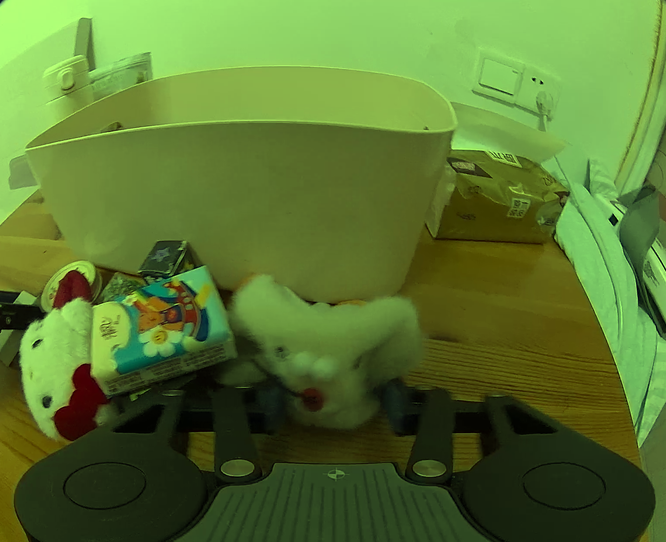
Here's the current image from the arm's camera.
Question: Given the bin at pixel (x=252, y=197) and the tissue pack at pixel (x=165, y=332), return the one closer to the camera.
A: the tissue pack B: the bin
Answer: A

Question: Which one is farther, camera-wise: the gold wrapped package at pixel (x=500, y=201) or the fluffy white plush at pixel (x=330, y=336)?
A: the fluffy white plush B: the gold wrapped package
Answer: B

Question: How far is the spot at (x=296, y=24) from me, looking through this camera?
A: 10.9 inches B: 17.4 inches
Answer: B

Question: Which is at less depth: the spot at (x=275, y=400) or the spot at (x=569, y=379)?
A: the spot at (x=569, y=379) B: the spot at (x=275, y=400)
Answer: B

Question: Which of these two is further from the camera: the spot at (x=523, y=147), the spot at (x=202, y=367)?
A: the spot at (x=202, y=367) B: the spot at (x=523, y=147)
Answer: B

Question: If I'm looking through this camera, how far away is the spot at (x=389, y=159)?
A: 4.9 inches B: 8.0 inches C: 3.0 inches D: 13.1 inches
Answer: A

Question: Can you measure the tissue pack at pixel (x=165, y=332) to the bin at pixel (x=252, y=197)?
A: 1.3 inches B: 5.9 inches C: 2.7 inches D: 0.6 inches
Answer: C

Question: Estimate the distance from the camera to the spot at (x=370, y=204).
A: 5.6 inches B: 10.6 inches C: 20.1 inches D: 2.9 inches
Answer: A

